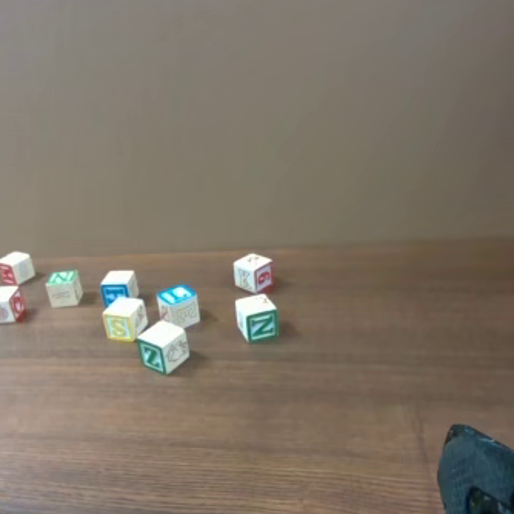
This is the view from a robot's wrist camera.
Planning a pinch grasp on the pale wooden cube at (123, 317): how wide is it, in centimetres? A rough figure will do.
4 cm.
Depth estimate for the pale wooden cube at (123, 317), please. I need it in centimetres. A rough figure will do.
46 cm.
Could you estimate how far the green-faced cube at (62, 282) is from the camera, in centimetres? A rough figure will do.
54 cm.
